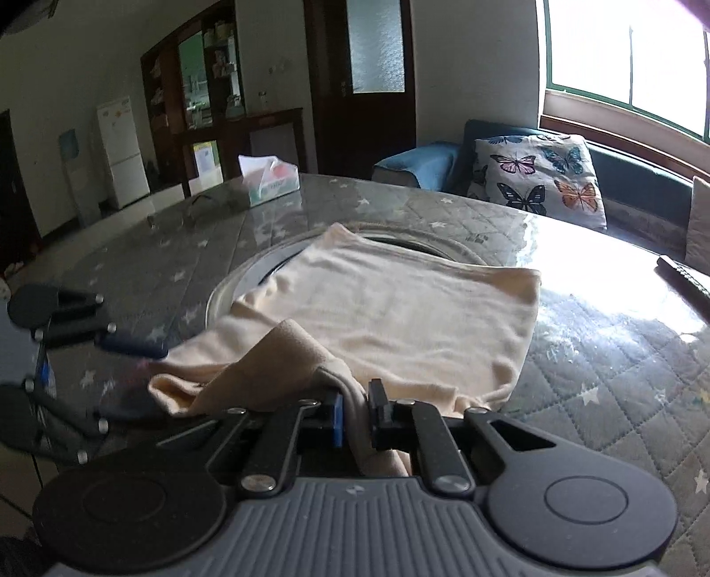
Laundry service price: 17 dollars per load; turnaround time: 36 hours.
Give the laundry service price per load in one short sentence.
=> The laundry service costs 17 dollars per load.
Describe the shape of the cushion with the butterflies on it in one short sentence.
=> The cushion is roughly square.
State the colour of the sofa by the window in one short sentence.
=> The sofa is blue.
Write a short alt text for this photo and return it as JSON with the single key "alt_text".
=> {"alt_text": "A black robotic gripper holding fabric over a table in a living room"}
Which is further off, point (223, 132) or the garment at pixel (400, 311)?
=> Point (223, 132), I'd say.
